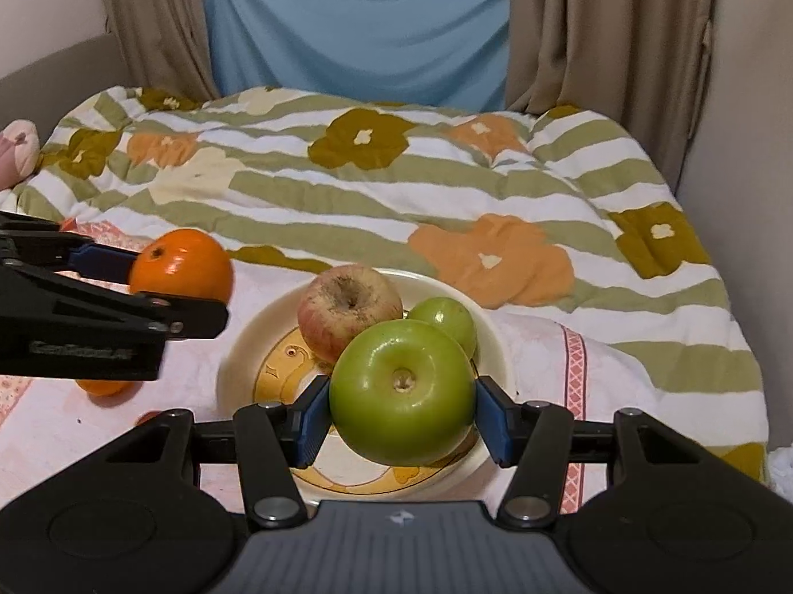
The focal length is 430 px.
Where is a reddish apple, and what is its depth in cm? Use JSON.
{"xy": [347, 302], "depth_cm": 27.8}
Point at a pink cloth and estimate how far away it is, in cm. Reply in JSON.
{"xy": [79, 436], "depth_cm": 25.2}
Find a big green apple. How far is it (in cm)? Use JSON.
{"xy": [403, 389], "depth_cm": 12.1}
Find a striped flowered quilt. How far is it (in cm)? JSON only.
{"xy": [395, 182], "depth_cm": 84.0}
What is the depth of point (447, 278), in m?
0.660
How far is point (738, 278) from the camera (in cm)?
80.8
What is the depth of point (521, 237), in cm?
71.7
